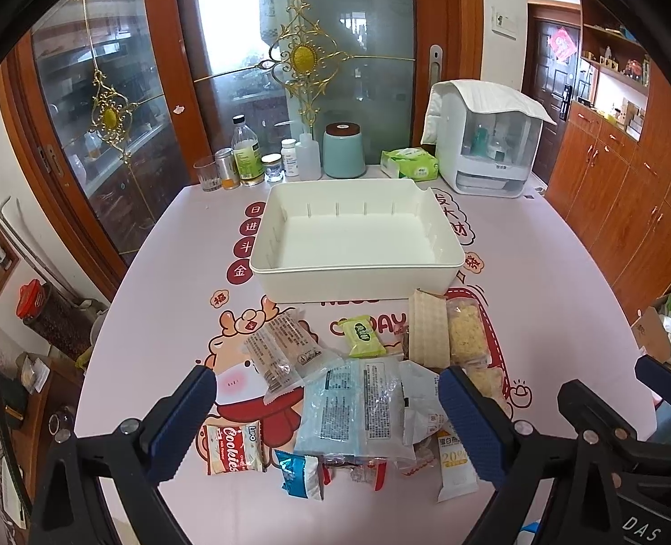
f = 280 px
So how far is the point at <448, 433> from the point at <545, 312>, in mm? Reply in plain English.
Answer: The actual distance between the point at <448, 433> and the point at <545, 312> is close to 312 mm.
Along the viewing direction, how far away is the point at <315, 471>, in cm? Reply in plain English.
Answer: The point at <315, 471> lies at roughly 23.1 cm from the camera.
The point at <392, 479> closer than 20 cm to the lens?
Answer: no
